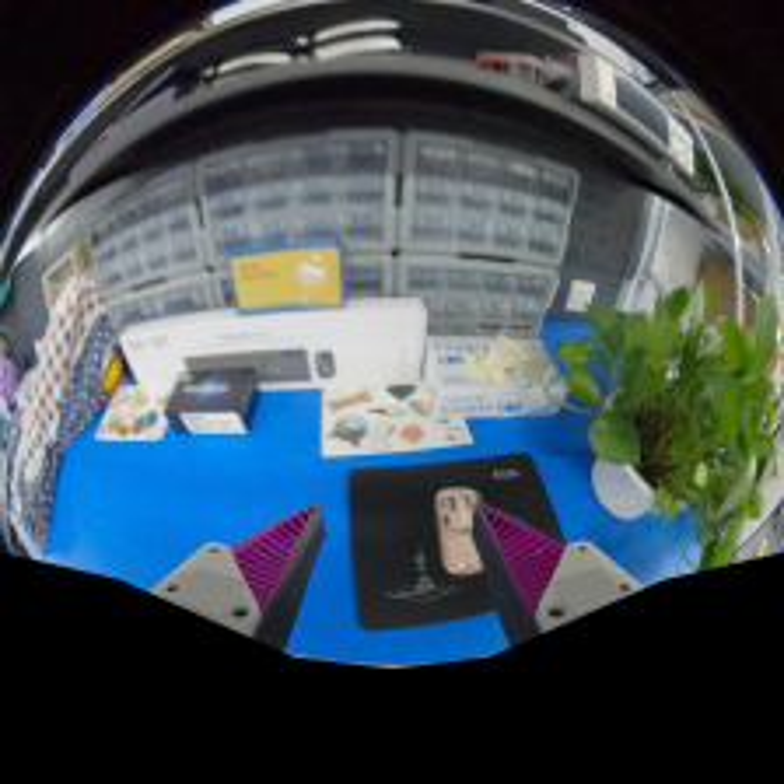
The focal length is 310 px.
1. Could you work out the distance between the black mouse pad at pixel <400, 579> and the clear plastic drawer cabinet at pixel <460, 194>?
approximately 48.8 cm
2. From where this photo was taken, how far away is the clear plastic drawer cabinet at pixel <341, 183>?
approximately 33.5 cm
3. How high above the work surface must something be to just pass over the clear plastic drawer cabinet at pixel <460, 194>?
approximately 37.2 cm
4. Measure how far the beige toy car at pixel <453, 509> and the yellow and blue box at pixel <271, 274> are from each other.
approximately 36.5 cm
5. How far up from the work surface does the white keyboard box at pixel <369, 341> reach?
approximately 14.1 cm
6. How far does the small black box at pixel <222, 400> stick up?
approximately 5.5 cm
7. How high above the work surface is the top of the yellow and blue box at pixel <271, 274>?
approximately 23.4 cm
